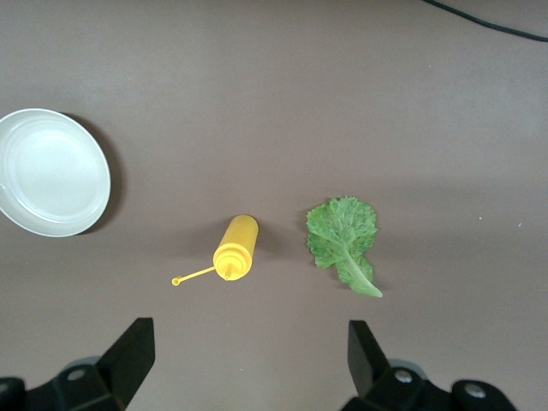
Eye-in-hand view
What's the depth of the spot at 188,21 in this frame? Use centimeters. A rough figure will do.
about 47 cm
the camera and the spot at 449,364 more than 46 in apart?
nope
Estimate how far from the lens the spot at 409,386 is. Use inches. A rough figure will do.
about 4 in
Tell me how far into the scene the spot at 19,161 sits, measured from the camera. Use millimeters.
about 523 mm
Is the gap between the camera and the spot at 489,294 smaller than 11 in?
nope
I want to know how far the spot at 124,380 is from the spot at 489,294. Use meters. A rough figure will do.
about 0.60 m
